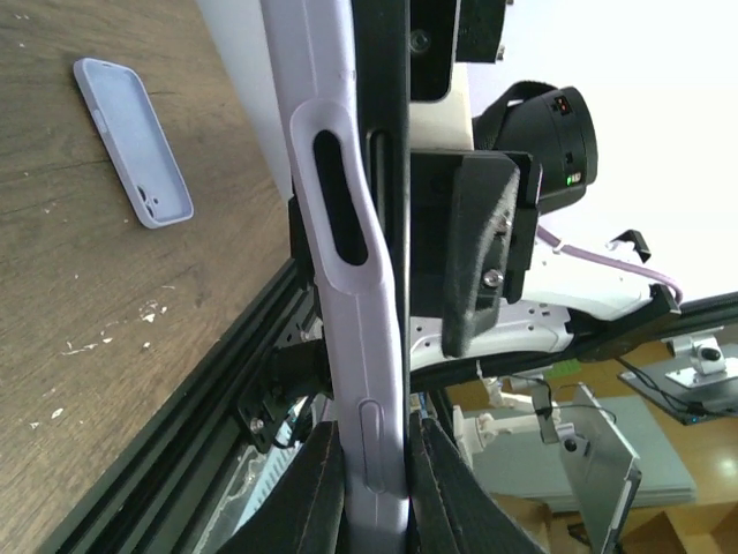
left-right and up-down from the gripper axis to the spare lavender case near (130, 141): 0.23 m to the left and 0.01 m up
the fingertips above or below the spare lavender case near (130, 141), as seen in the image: below
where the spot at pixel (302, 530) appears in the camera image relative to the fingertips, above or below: below
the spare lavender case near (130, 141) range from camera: 0.41 m
